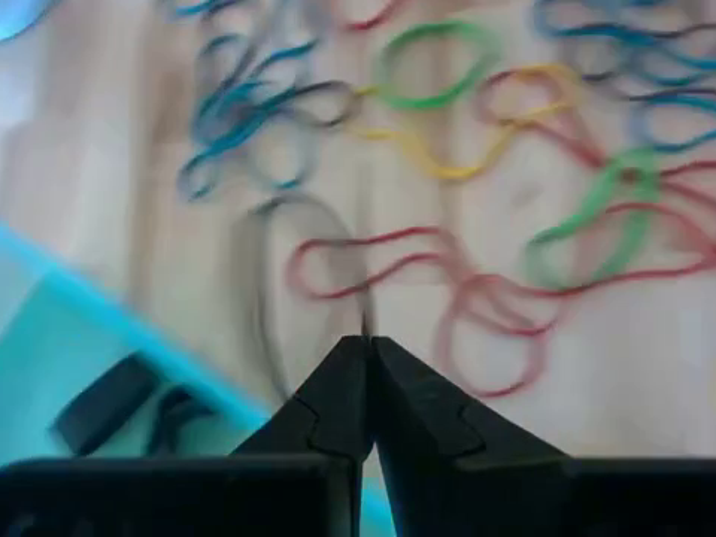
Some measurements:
Looking through the camera, the spot at (352, 333) is about 22.9 centimeters away.
For the spot at (63, 467) versus the spot at (449, 288), the deeper object is the spot at (449, 288).
Looking through the camera, the spot at (548, 87) is about 24.8 centimeters away.
As far as I can tell, the spot at (679, 63) is 24.2 centimeters from the camera.
distance from the spot at (63, 467) to the spot at (352, 333) is roughly 19.7 centimeters
Going straight from the spot at (679, 63) to the spot at (360, 178) covers 16.1 centimeters.
The spot at (221, 300) lies at roughly 24.2 centimeters from the camera.
